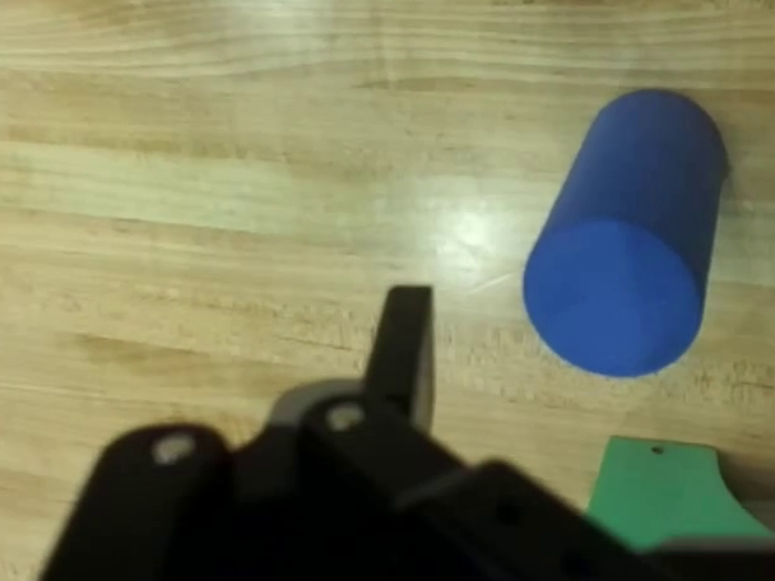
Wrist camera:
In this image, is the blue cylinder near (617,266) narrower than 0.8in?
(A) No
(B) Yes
A
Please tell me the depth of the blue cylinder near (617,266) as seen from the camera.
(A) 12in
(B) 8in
B
